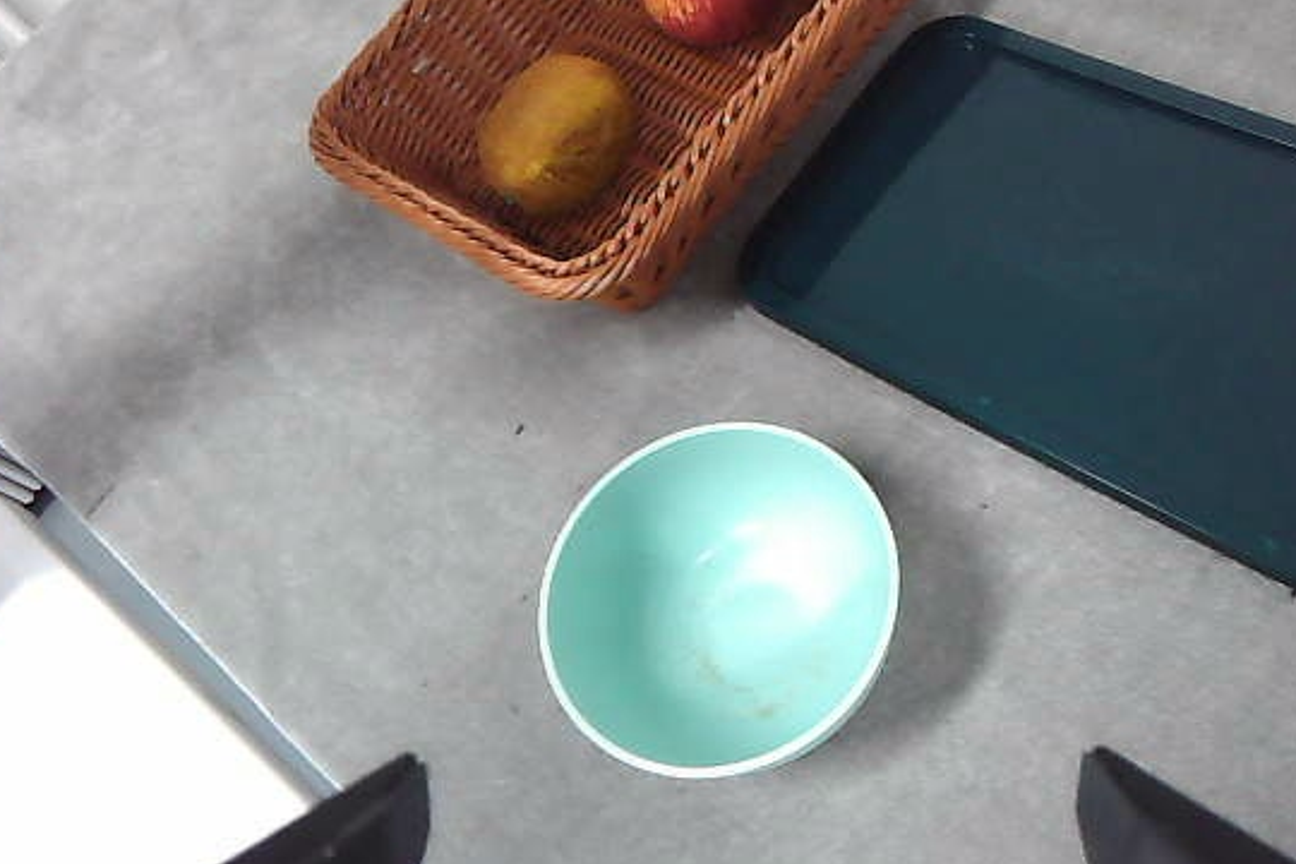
Q1. Is the teal bowl's width under 7 in?
A1. yep

Q2. What depth would a depth sensor at the camera report for the teal bowl?
A2. 15.9 in

Q3. Camera distance of the plate?
A3. 16.1 in

